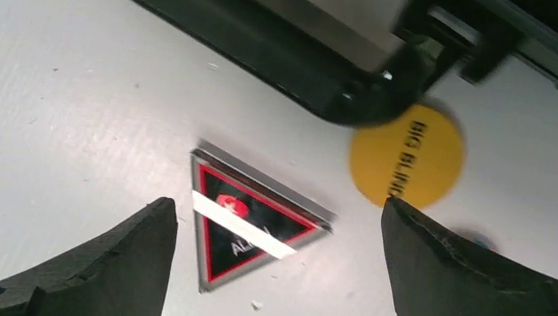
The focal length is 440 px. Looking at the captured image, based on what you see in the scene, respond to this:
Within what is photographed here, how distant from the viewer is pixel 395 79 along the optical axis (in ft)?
0.50

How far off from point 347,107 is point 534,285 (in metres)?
0.10

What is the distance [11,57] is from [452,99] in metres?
0.19

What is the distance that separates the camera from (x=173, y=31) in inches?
7.30

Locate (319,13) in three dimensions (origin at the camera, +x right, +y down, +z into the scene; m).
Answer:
(0.017, -0.058, 0.177)

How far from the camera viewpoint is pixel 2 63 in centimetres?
19.7

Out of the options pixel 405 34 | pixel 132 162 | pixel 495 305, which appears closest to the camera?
pixel 495 305

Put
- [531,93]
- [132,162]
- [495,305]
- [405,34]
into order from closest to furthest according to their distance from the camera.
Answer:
[495,305]
[405,34]
[531,93]
[132,162]

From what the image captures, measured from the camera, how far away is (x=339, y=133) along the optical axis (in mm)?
190

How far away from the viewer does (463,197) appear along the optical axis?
192 mm

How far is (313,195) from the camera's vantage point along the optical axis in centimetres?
19.9

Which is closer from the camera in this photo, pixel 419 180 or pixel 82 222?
pixel 419 180

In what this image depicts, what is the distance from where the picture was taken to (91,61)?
19.2 centimetres

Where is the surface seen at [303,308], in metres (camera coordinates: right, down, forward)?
(0.012, 0.073, 0.215)

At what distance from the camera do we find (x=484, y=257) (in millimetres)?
94

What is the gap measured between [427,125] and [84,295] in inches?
5.77

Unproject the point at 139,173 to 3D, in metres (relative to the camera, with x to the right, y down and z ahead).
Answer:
(-0.064, 0.007, 0.204)

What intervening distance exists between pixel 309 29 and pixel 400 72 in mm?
47

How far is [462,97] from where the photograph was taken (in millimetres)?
181

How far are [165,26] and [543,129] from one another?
164mm

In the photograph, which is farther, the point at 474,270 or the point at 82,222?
the point at 82,222

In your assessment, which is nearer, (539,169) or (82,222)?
(539,169)

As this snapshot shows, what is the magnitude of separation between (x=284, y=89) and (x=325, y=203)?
2.25 inches
